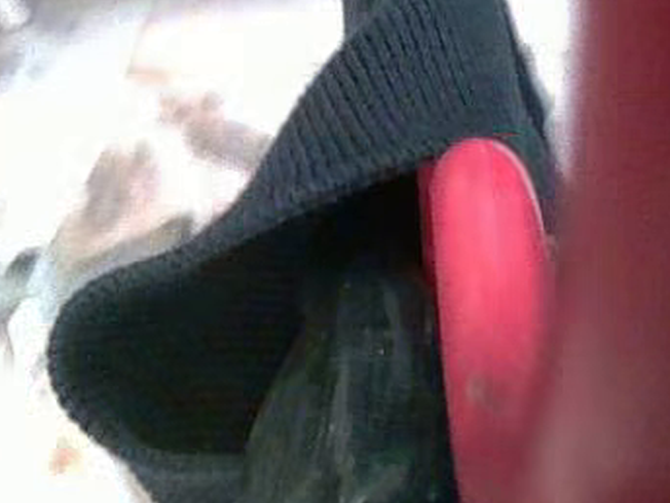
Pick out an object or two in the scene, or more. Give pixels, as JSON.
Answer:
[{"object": "red hanger", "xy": [483, 285]}]

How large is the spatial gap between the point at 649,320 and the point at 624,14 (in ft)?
0.091

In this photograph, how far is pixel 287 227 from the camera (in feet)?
0.240

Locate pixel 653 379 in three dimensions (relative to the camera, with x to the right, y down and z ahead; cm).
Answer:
(2.7, 1.1, 6.8)

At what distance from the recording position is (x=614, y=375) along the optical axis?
0.069 metres

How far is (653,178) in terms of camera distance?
69 mm

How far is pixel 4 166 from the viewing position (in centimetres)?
103.2

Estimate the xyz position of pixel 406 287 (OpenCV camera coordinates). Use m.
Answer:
(0.007, 0.003, 0.075)

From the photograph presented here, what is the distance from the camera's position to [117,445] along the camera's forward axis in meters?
0.082

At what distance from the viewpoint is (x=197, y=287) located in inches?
3.00

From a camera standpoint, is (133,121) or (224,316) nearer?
(224,316)

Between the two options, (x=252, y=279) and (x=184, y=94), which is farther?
(x=184, y=94)

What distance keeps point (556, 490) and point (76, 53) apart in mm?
1141

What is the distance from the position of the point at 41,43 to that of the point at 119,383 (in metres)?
1.161

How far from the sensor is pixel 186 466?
0.079 m

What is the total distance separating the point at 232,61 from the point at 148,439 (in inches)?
39.66

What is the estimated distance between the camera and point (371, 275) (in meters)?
0.074

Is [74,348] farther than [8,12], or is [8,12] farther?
[8,12]
